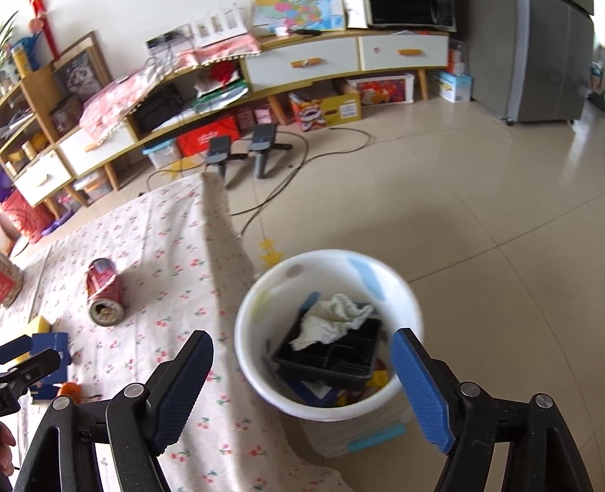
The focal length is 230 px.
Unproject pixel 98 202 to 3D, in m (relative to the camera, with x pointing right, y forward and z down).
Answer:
(-1.063, 1.145, -0.270)

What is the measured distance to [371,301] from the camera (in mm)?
356

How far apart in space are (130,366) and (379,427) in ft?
1.155

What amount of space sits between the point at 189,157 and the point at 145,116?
0.985 feet

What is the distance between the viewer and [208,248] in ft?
1.180

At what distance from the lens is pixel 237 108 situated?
3.750 ft

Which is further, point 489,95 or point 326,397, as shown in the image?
point 489,95

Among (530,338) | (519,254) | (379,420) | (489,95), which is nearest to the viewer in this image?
(379,420)

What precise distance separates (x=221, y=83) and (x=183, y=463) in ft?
4.056

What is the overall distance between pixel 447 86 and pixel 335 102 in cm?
73.0

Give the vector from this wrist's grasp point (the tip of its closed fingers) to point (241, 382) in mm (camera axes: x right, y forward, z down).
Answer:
(-61, 118, 89)

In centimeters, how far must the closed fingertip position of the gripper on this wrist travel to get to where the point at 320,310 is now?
22.9

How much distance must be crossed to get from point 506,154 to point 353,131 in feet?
2.306

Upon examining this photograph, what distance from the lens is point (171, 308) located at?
30.0cm

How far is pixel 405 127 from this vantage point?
1.089m

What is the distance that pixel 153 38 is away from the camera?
0.859 meters

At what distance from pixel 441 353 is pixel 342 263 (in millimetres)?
373

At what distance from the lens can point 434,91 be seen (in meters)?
1.296

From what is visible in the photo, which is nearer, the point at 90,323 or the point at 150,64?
the point at 90,323

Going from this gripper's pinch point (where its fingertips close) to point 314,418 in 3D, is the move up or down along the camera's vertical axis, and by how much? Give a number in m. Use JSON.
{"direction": "down", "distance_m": 0.109}

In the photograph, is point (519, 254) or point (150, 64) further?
point (150, 64)

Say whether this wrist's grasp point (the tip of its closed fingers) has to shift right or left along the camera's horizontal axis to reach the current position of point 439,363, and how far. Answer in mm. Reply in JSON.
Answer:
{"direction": "right", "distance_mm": 47}

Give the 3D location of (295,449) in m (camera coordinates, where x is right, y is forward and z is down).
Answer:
(-0.013, 0.376, 0.320)

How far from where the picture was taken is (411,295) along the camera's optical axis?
0.279m

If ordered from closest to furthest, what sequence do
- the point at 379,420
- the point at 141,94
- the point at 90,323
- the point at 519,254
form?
the point at 90,323 → the point at 379,420 → the point at 519,254 → the point at 141,94

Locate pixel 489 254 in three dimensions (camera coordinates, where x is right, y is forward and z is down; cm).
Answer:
(51.4, 64.4, 0.1)

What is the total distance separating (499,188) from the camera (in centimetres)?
79.3
